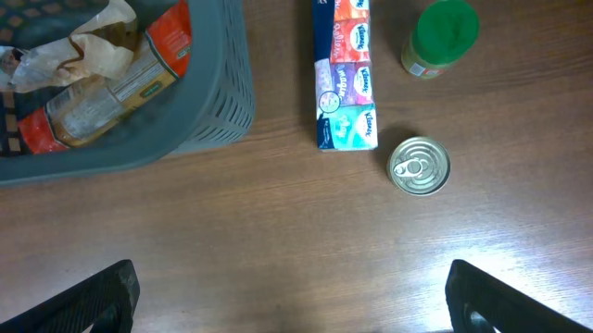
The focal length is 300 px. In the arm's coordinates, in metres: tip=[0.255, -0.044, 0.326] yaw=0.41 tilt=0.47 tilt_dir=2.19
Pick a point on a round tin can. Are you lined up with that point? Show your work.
Round tin can: pixel (419, 166)
Spot straight below the gripper: (320, 197)
Gap right in the picture: about 0.128 m
Gap up in the picture: about 0.044 m
Picture right, in the arm's axes = (cos(yaw), sin(yaw)) = (cos(0.41), sin(0.41)) = (0.917, 0.399)
Picture up, in the arm's axes = (-sin(yaw), cos(yaw)) = (-0.399, 0.917)
Move = gap right * picture right + gap up * picture up = 0.128 * (0.917, 0.399) + 0.044 * (-0.399, 0.917) = (0.100, 0.091) m
New position = tip + move = (0.255, -0.044) + (0.100, 0.091) = (0.355, 0.047) m
Length of the move = sqrt(0.100^2 + 0.091^2) = 0.135 m
Lined up (within 0.02 m)? 0.135 >= 0.02, so no
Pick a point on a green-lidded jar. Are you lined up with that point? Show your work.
Green-lidded jar: pixel (443, 37)
Spot straight below the gripper: (320, 197)
Gap right in the picture: about 0.140 m
Gap up in the picture: about 0.186 m
Picture right, in the arm's axes = (cos(yaw), sin(yaw)) = (cos(0.41), sin(0.41)) = (0.917, 0.399)
Picture up, in the arm's axes = (-sin(yaw), cos(yaw)) = (-0.399, 0.917)
Move = gap right * picture right + gap up * picture up = 0.140 * (0.917, 0.399) + 0.186 * (-0.399, 0.917) = (0.054, 0.226) m
New position = tip + move = (0.255, -0.044) + (0.054, 0.226) = (0.309, 0.182) m
Length of the move = sqrt(0.054^2 + 0.226^2) = 0.232 m
Lined up (within 0.02 m)? 0.232 >= 0.02, so no
